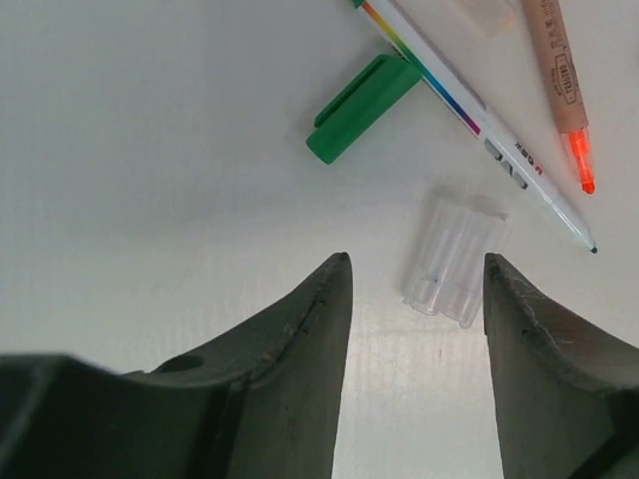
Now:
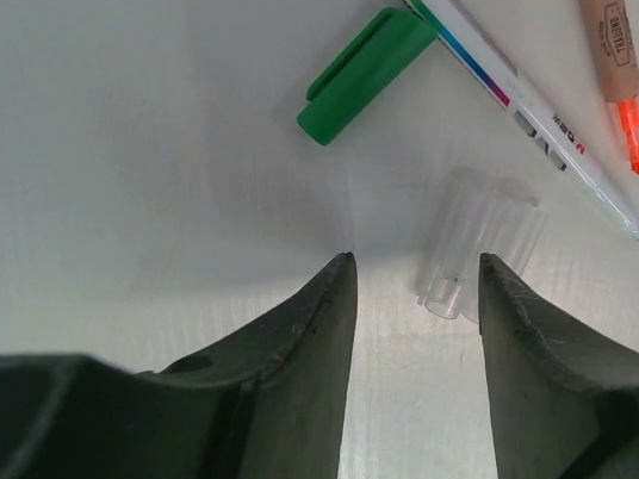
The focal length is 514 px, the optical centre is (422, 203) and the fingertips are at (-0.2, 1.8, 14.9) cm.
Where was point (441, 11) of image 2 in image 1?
[425, 58]
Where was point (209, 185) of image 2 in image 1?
[228, 196]
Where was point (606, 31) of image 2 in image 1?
[557, 76]
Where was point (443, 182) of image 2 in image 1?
[424, 197]
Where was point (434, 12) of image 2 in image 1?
[420, 59]
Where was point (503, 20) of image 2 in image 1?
[475, 66]
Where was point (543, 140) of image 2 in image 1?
[507, 163]
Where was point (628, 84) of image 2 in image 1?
[576, 118]
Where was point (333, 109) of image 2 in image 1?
[336, 134]
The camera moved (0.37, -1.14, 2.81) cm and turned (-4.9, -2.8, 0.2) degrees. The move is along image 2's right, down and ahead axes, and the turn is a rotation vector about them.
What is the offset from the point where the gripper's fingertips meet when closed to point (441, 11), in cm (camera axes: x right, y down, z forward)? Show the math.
Match in image 1: (425, 58)
Lens distortion: small
Without the rotation = (425, 58) rotated by (4.9, 2.8, -0.2) degrees = (450, 9)
Shift in x = 450 - 441 = 9 px, too small to triangulate
Estimated depth: about 13.1 cm
Right of the camera = (x - centre x) * depth / focal length = (441 - 422) * 13.1 / 514 = 0.5 cm
Down from the camera = (y - centre y) * depth / focal length = (11 - 203) * 13.1 / 514 = -4.9 cm
From the fingertips = (right, down, depth) - fingertips = (0.5, -4.9, 13.1) - (-0.2, 1.8, 14.9) = (0.7, -6.7, -1.8) cm
Between the fingers? no
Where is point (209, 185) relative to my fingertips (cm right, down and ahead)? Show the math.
Match in image 1: (228, 196)
Lens distortion: small
Without the rotation = (228, 196) rotated by (4.9, 2.8, -0.2) degrees = (255, 153)
Shift in x = 255 - 209 = 46 px
Pixels from centre = 255 - 422 = -167 px
Depth = (focal length * move right - pixels from centre * move ahead) / shift = (514 * 0.37 - (-167) * 2.81) / 46 = (190.18 - (-469.27)) / 46 = 659.45 / 46 = 14.3 cm
Right of the camera = (x - centre x) * depth / focal length = (209 - 422) * 14.3 / 514 = -5.9 cm
Down from the camera = (y - centre y) * depth / focal length = (185 - 203) * 14.3 / 514 = -0.5 cm
From the fingertips = (right, down, depth) - fingertips = (-5.9, -0.5, 14.3) - (-0.2, 1.8, 14.9) = (-5.7, -2.3, -0.6) cm
Between the fingers? no
